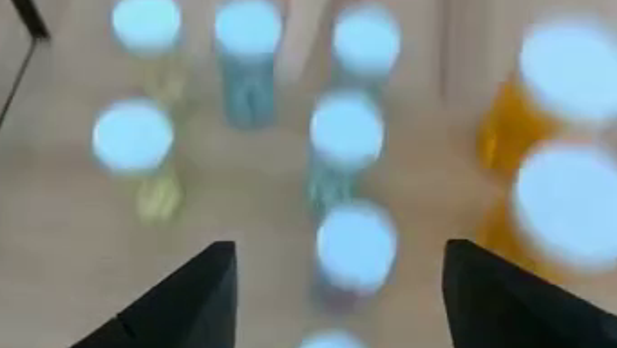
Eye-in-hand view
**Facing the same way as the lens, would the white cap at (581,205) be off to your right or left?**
Right

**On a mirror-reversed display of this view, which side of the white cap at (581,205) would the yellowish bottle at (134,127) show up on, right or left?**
Right

